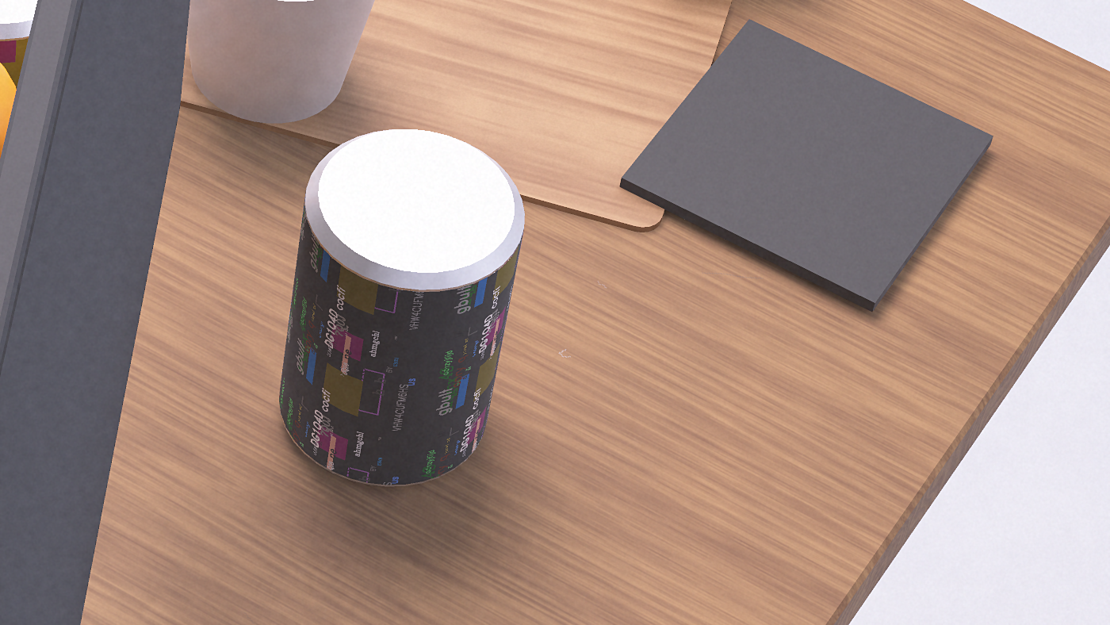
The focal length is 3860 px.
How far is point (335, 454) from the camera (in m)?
1.336
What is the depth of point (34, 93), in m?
0.779
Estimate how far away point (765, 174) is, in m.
1.466
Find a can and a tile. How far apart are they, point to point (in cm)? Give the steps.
Can: pixel (399, 305), depth ≈ 127.4 cm
Tile: pixel (808, 164), depth ≈ 147.3 cm
Difference in the image plane ≈ 15.8 cm
Depth difference = 147.3 − 127.4 = 19.9 cm
Straight-line distance = √(difference in the image plane² + depth difference²) = √(15.8² + 19.9²) = 25.4 cm
